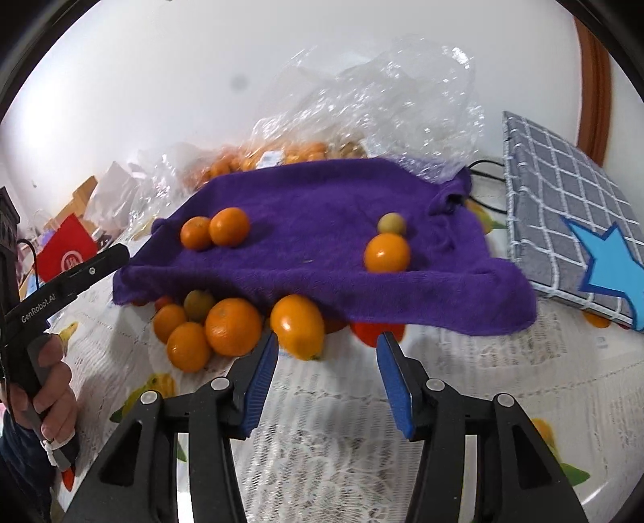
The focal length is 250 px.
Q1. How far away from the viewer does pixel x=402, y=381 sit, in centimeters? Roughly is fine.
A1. 8

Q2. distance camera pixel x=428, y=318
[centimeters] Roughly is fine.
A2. 14

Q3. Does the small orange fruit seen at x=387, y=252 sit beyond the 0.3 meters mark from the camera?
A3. no

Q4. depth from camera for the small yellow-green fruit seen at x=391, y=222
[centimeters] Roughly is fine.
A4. 20

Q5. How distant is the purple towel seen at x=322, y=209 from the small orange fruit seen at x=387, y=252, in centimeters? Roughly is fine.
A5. 12

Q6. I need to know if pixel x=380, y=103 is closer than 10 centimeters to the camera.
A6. no

